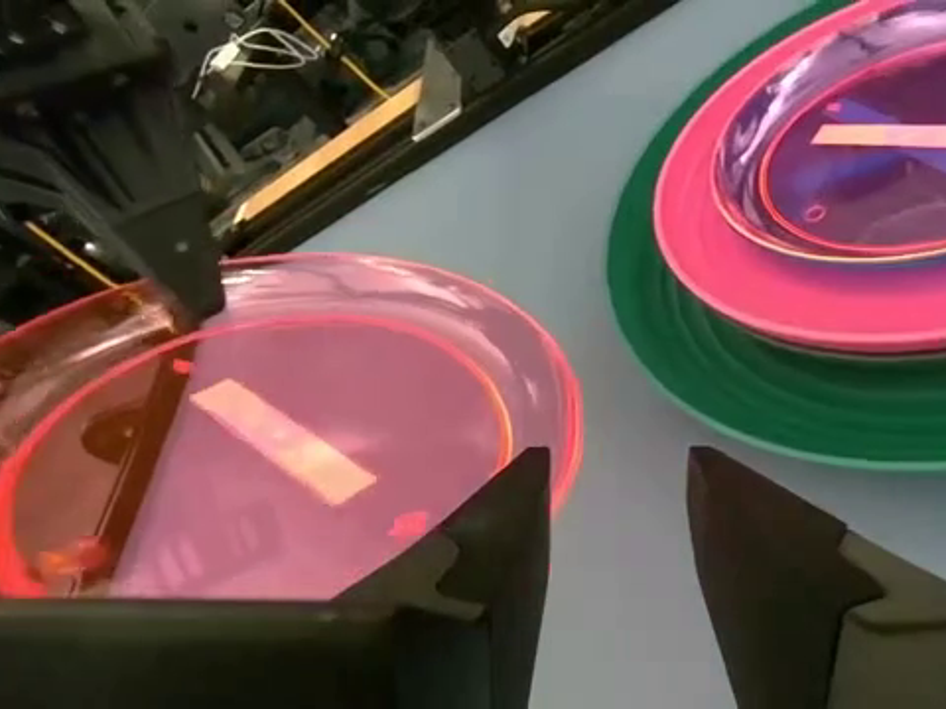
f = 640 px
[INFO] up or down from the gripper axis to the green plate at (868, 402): down
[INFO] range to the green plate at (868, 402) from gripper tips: 13.6 centimeters
